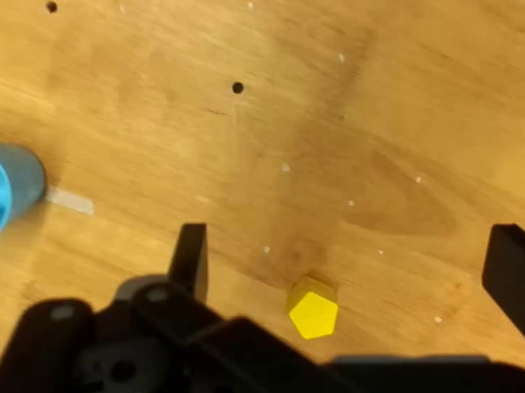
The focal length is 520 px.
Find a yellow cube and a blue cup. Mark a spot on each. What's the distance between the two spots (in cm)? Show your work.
Yellow cube: at (313, 315), depth ~ 41.2 cm
Blue cup: at (25, 175), depth ~ 38.9 cm
Difference across the image ~ 24.6 cm
Depth difference = 41.2 - 38.9 = 2.3 cm
Distance = sqrt(difference across the image**2 + depth difference**2) = sqrt(24.6**2 + 2.3**2) = 24.7 cm
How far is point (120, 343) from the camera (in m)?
0.109
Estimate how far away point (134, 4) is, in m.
0.410
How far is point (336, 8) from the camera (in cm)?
40.6
